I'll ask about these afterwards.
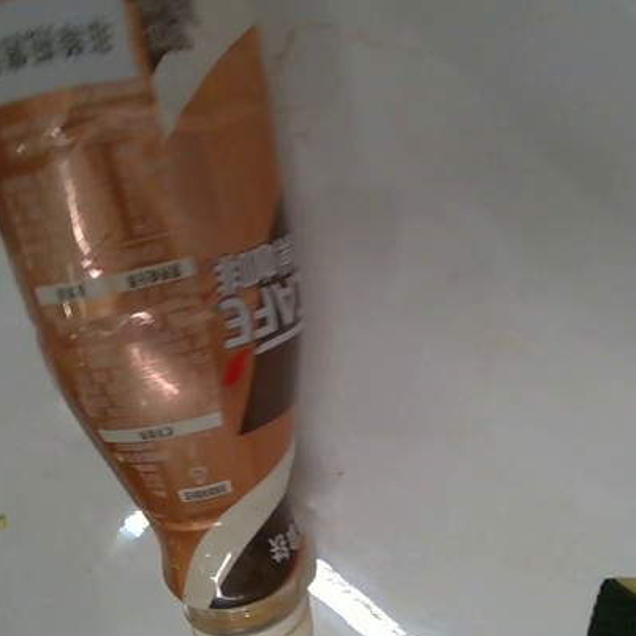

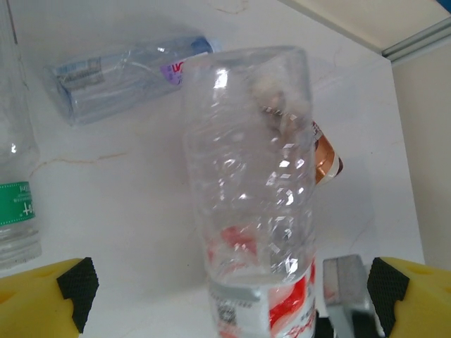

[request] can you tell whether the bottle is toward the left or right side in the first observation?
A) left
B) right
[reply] A
